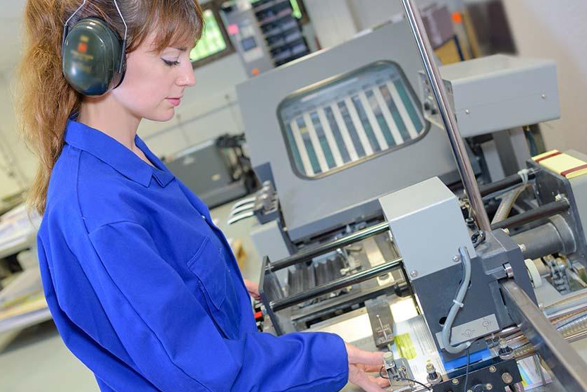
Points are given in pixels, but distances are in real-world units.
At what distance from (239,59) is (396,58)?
5.83 meters

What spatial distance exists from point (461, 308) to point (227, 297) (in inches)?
15.9

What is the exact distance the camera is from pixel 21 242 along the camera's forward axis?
3.89m

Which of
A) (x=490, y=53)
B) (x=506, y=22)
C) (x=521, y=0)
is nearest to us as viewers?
(x=521, y=0)

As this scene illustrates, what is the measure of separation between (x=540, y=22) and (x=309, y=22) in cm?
493

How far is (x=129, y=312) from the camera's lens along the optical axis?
2.64 ft

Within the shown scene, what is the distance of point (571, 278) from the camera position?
133 cm

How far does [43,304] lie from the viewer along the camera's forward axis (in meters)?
3.86

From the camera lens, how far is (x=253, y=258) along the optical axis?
4.33 meters

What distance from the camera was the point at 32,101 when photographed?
3.19 feet

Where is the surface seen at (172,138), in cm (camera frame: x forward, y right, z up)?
(746, -161, 77)

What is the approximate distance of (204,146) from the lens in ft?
21.2

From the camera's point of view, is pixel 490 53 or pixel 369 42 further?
pixel 490 53

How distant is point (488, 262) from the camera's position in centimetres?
89

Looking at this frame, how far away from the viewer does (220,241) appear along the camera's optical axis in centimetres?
114

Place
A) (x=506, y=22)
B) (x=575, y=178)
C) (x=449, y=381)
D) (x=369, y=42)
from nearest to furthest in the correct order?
1. (x=449, y=381)
2. (x=575, y=178)
3. (x=369, y=42)
4. (x=506, y=22)

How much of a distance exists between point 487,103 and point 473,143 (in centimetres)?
42

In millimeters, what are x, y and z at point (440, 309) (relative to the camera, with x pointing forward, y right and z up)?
(914, 236, -182)

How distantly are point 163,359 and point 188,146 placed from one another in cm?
686

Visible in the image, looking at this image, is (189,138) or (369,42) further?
(189,138)

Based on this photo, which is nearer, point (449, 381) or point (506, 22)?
point (449, 381)

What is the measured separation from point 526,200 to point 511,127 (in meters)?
0.23

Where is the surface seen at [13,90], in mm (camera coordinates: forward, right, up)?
(1072, -544, 204)
